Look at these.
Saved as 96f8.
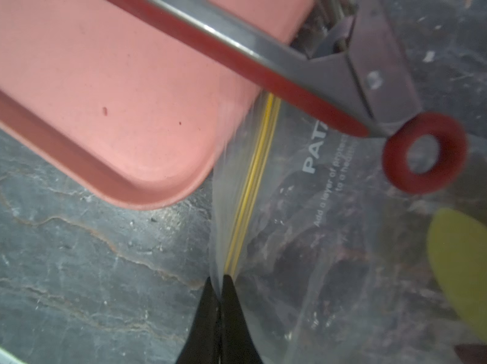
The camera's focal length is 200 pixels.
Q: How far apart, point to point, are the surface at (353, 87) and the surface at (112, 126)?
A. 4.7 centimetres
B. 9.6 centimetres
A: B
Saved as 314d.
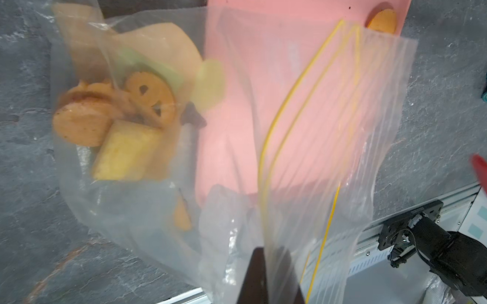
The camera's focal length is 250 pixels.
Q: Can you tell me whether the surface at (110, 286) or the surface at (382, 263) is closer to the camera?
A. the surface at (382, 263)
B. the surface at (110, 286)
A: B
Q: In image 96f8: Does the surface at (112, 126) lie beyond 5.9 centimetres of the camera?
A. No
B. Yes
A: B
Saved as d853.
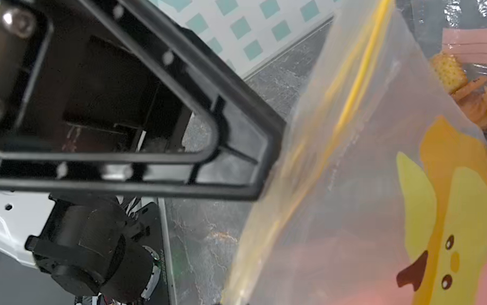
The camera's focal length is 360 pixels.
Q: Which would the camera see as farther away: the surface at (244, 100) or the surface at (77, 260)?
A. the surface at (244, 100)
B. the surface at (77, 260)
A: B
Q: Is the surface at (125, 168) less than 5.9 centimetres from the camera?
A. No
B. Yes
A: A
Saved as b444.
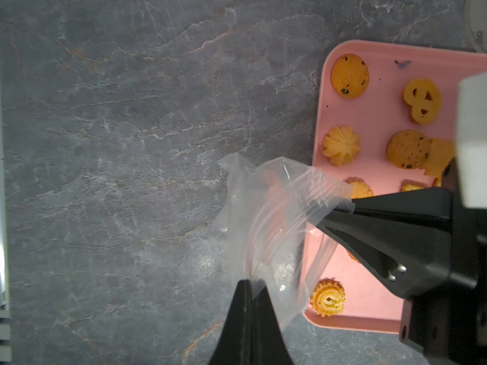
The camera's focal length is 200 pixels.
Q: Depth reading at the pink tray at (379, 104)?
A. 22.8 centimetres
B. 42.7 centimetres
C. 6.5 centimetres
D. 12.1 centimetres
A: A
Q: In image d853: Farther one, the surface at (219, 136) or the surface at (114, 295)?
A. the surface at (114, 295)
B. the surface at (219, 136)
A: A
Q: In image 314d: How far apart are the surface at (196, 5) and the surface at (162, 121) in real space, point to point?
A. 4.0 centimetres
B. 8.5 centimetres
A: B
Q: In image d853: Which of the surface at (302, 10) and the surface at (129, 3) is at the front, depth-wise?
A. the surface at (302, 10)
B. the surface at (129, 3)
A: B
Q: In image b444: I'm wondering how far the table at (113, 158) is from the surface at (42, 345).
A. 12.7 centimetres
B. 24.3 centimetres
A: B
